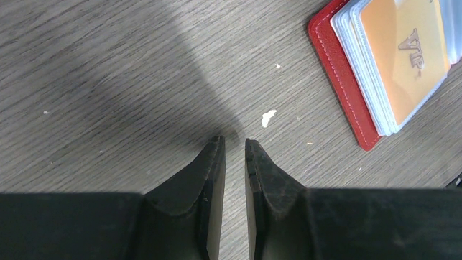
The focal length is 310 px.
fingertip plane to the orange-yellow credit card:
5.3 centimetres
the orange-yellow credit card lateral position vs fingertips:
right 8.6 centimetres
